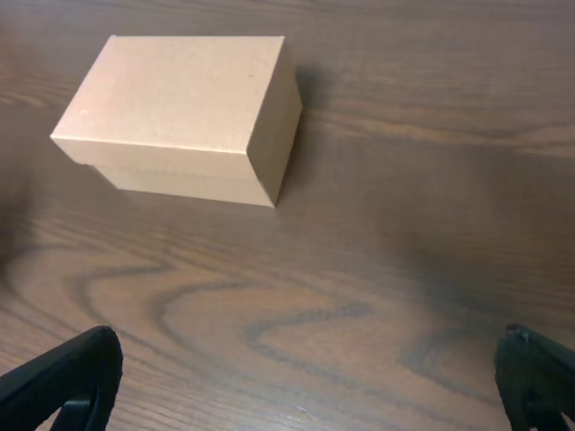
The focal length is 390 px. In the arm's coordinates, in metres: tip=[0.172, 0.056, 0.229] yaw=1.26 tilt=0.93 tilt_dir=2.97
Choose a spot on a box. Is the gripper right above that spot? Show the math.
Box: pixel (179, 121)
Spot straight below the gripper: (360, 401)
Error right in the picture ≈ -0.135 m
Error up in the picture ≈ 0.210 m
Picture right, in the arm's axes = (cos(yaw), sin(yaw)) = (cos(1.26), sin(1.26)) = (0.306, 0.952)
Picture up, in the arm's axes = (-sin(yaw), cos(yaw)) = (-0.952, 0.306)
Move = error right × picture right + error up × picture up = -0.135 × (0.306, 0.952) + 0.210 × (-0.952, 0.306) = (-0.241, -0.064) m
Goal = tip + move = (0.172, 0.056) + (-0.241, -0.064) = (-0.069, -0.008) m
Length of the move = √((-0.241)² + (-0.064)²) = 0.249 m
Lined up (within 0.02 m)? 0.249 ≥ 0.02, so no
